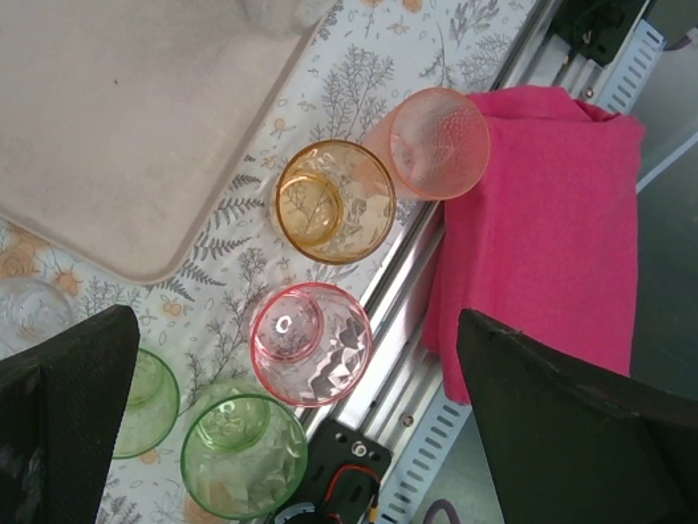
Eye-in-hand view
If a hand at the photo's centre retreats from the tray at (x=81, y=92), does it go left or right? Right.
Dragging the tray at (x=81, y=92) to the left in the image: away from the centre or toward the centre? Away from the centre.
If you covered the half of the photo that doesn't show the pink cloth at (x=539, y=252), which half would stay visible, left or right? Right.
